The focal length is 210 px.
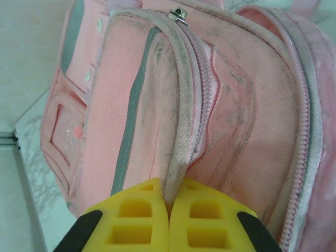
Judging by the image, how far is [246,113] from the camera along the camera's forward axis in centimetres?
9.1

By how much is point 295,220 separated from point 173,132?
5.7cm

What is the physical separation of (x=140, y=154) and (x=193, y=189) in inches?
1.73

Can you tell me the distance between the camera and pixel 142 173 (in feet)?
0.370

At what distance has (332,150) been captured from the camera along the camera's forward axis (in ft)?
0.265

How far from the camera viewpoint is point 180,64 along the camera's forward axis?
3.11 inches

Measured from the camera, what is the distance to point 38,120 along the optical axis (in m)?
0.513

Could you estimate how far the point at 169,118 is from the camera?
0.079m

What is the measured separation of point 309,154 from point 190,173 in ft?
0.157

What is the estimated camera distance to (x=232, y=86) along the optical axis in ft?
0.296

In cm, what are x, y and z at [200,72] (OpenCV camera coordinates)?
(1.3, -2.0, 8.0)

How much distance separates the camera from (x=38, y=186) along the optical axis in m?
0.491

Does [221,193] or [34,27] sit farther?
[34,27]

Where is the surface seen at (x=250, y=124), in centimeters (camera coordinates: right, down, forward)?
(3.7, 0.0, 9.1)

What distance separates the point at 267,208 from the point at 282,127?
0.034m

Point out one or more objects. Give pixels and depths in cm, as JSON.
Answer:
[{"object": "backpack", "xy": [181, 132], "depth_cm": 7.4}]

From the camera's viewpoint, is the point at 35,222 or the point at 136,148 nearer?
the point at 136,148

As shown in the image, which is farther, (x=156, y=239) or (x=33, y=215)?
(x=33, y=215)
